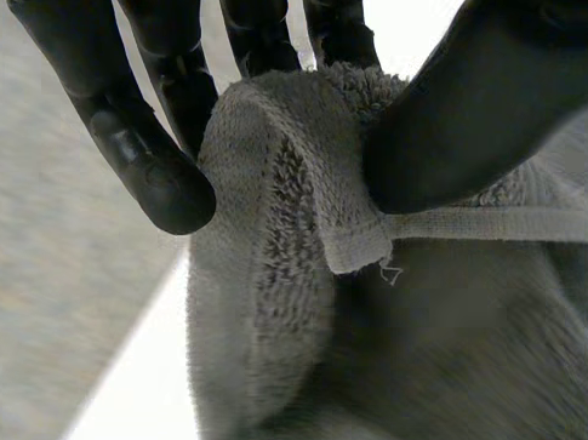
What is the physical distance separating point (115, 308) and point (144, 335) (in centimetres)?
6.8

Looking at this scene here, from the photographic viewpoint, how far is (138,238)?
0.651 m

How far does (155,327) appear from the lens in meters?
0.587

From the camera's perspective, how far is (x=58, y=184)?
606 millimetres

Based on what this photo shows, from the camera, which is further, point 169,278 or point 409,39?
point 169,278

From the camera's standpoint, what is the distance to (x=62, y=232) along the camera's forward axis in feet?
2.002

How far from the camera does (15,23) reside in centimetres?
57.9

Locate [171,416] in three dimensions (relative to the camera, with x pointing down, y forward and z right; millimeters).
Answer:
(172, 413, -106)

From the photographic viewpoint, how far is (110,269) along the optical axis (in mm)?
637

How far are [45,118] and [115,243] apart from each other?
17.5 centimetres

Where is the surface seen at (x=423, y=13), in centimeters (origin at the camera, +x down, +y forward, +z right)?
(-23.3, 53.7, 14.7)

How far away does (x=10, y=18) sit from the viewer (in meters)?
0.577

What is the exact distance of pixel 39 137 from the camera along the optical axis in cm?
59.4

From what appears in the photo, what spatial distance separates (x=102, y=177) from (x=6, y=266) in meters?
0.155

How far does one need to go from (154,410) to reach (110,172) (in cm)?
32.3

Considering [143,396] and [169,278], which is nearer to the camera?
[143,396]

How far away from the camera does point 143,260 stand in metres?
0.655

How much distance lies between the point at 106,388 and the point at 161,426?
0.739ft

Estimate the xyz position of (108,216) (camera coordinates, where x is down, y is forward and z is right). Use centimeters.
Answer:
(-0.4, 63.3, -24.2)

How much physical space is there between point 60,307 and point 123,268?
0.089m
